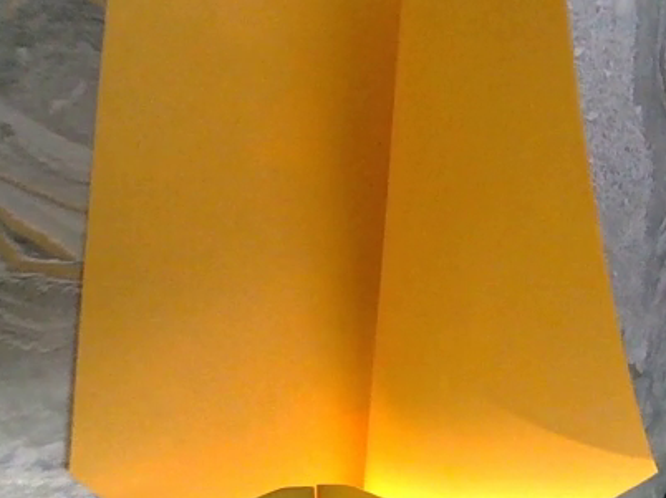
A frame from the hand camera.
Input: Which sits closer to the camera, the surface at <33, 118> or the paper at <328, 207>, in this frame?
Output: surface at <33, 118>
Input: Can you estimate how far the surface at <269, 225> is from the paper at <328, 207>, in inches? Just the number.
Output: 0.6
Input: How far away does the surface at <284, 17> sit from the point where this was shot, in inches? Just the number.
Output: 4.5
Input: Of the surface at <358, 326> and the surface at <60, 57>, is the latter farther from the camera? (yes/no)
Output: No
